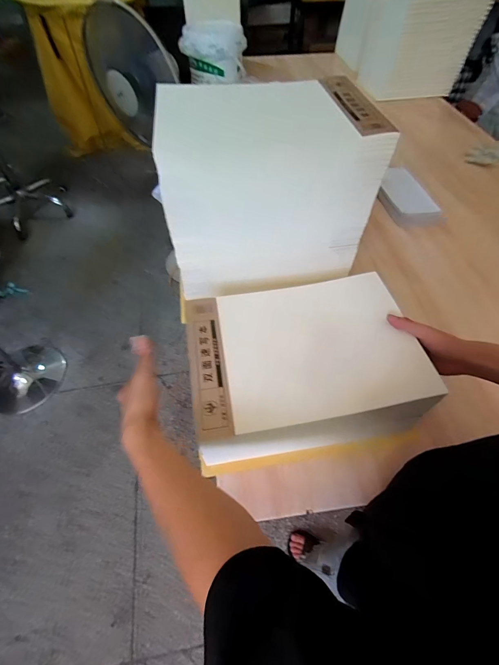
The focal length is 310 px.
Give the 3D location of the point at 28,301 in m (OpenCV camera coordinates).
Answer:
(-1.259, -0.176, 1.778)

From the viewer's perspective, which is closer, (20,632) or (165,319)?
(20,632)

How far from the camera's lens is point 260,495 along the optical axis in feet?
1.705

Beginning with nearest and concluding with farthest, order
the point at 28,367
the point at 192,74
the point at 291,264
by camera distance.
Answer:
the point at 291,264, the point at 192,74, the point at 28,367

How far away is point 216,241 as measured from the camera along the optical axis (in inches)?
24.39

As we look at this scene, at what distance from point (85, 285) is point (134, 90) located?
3.466 feet

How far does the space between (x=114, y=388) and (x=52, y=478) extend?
1.387 feet

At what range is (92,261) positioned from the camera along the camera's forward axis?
1.836m

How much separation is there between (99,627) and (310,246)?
1329 millimetres

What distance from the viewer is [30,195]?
6.962ft

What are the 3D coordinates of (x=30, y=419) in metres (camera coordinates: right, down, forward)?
(-0.985, 0.391, 1.404)

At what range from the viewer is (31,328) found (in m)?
1.676

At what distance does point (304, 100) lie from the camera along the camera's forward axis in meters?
0.570

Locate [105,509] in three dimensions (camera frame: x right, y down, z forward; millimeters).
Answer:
(-556, 686, 1208)

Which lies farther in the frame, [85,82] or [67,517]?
[85,82]

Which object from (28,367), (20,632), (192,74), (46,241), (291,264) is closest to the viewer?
(291,264)

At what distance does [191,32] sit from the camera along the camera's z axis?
121.5cm

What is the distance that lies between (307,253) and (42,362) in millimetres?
1495

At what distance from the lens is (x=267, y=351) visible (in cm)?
53.7

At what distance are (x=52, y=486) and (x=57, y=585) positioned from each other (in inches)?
13.27

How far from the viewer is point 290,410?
1.535ft

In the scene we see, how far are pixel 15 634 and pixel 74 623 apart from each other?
189 millimetres

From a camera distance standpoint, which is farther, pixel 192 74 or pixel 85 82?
pixel 85 82
